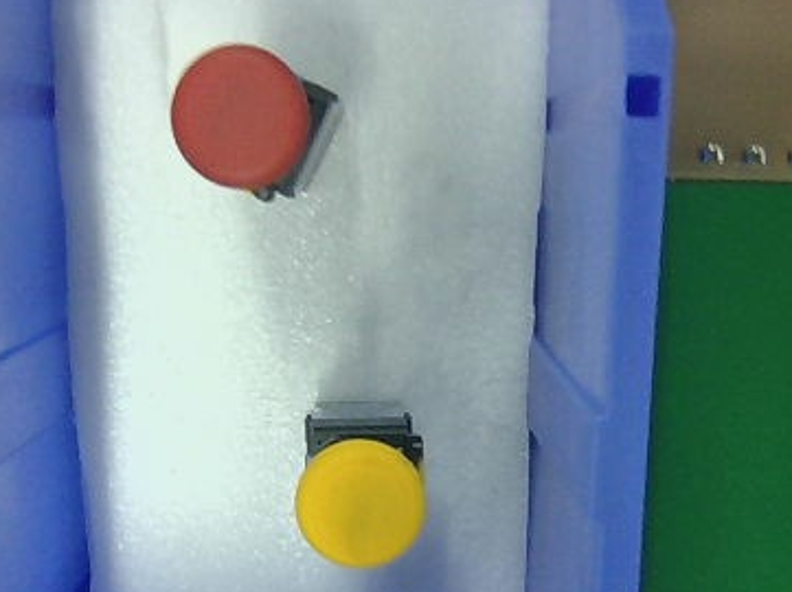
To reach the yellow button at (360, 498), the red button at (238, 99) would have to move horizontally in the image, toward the right.
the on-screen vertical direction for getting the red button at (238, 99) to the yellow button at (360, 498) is down
